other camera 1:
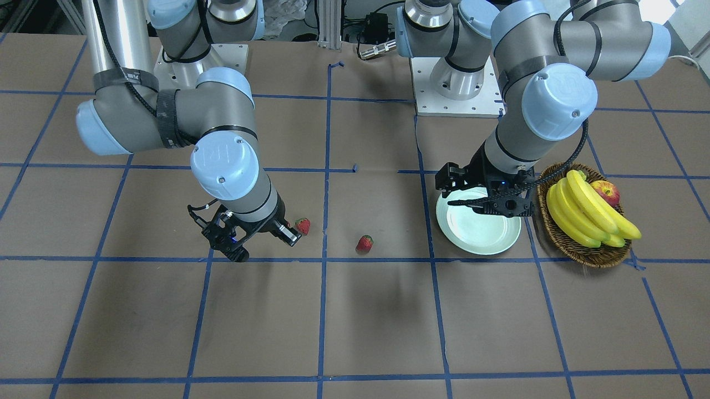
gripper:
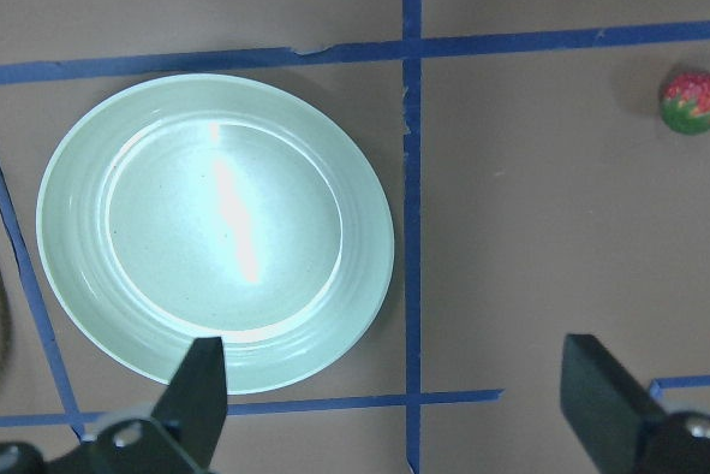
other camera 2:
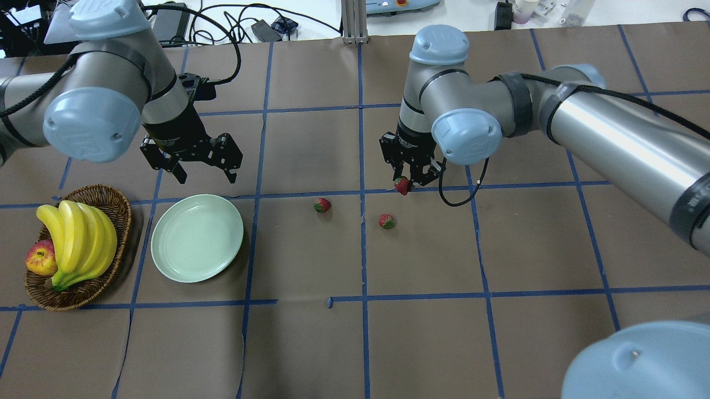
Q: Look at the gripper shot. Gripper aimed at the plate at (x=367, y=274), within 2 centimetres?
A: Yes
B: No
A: B
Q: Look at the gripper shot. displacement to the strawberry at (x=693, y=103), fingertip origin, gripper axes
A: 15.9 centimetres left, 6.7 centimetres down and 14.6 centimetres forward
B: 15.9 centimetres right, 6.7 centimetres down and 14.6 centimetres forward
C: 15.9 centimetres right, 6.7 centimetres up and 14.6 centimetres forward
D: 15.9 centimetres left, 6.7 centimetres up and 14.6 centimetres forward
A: C
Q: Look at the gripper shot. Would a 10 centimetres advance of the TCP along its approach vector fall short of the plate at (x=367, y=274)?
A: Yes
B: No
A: A
